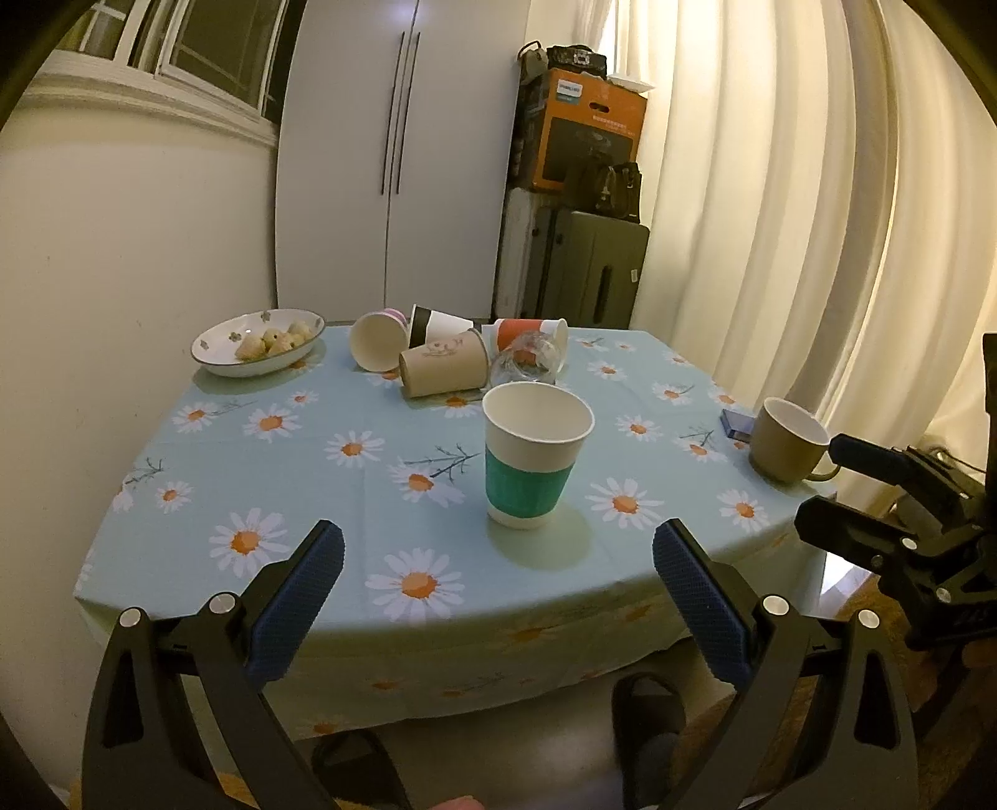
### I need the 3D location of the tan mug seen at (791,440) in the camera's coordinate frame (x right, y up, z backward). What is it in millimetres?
[304, -24, -321]

